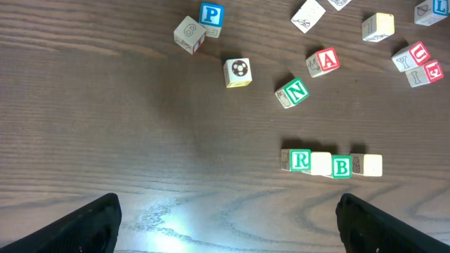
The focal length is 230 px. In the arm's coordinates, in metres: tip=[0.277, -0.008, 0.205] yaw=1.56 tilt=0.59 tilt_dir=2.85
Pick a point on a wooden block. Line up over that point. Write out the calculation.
Wooden block: pixel (291, 94)
Where the gripper would land: (195, 168)
Gap right in the image ~ 0.122 m
Gap up in the image ~ 0.099 m
Image right, in the arm's axes = (cos(yaw), sin(yaw)) = (cos(1.56), sin(1.56)) = (0.011, 1.000)
Image up, in the arm's axes = (-sin(yaw), cos(yaw)) = (-1.000, 0.011)
Move = gap right * image right + gap up * image up = 0.122 * (0.011, 1.000) + 0.099 * (-1.000, 0.011) = (-0.098, 0.123) m
Target = tip + move = (0.277, -0.008) + (-0.098, 0.123) = (0.179, 0.115) m
Length of the move = sqrt((-0.098)**2 + 0.123**2) = 0.157 m
Lined up to begin with (within 0.02 m)? 0.157 >= 0.02, so no
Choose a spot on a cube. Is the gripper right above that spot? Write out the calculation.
Cube: pixel (190, 34)
Where the gripper would land: (195, 168)
Gap right in the image ~ -0.014 m
Gap up in the image ~ 0.170 m
Image right, in the arm's axes = (cos(yaw), sin(yaw)) = (cos(1.56), sin(1.56)) = (0.011, 1.000)
Image up, in the arm's axes = (-sin(yaw), cos(yaw)) = (-1.000, 0.011)
Move = gap right * image right + gap up * image up = -0.014 * (0.011, 1.000) + 0.170 * (-1.000, 0.011) = (-0.170, -0.012) m
Target = tip + move = (0.277, -0.008) + (-0.170, -0.012) = (0.107, -0.020) m
Length of the move = sqrt((-0.170)**2 + (-0.012)**2) = 0.170 m
Lined up (within 0.02 m)? 0.170 >= 0.02, so no
